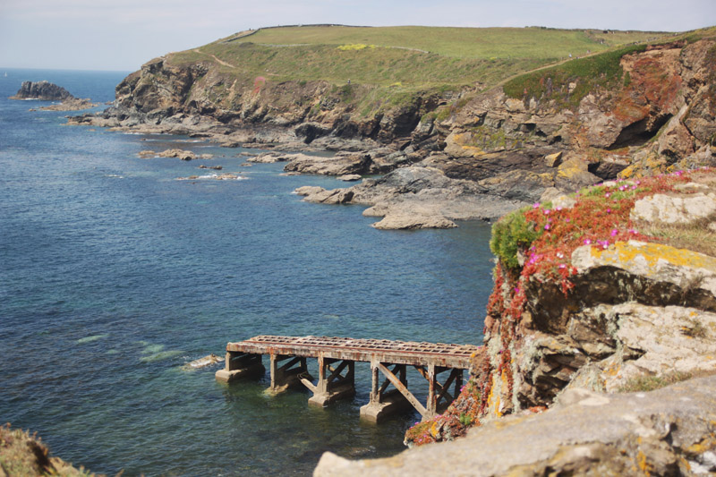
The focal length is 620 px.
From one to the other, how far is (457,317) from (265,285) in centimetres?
1855

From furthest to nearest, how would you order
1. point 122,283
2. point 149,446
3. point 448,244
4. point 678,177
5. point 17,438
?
point 448,244 > point 122,283 > point 149,446 > point 678,177 > point 17,438

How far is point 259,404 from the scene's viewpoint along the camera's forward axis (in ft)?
127

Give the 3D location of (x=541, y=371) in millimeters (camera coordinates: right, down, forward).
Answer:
(4930, 3592, 16750)

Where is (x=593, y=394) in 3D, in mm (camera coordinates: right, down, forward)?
(4077, 2692, 10750)

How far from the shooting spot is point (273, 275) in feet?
202

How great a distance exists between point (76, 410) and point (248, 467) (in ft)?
40.1

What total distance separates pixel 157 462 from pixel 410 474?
86.6 ft

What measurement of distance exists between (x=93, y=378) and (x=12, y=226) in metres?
45.9

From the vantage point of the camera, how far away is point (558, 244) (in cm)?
1695

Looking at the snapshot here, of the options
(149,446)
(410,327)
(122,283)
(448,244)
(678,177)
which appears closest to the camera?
(678,177)

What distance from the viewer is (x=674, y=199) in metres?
18.1

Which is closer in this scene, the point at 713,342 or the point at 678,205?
the point at 713,342

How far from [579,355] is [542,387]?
5.12 ft

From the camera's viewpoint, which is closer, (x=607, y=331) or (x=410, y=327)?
(x=607, y=331)

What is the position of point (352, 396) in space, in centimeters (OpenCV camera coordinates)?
(-37, 1021, 4006)

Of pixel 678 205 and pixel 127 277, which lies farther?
pixel 127 277

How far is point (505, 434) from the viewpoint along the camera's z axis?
9.77 m

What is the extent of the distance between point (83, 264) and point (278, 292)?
21.6 m

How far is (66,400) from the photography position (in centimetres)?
3722

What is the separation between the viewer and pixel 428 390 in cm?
3975

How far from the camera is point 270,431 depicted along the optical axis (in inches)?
1378

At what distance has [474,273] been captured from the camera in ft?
204
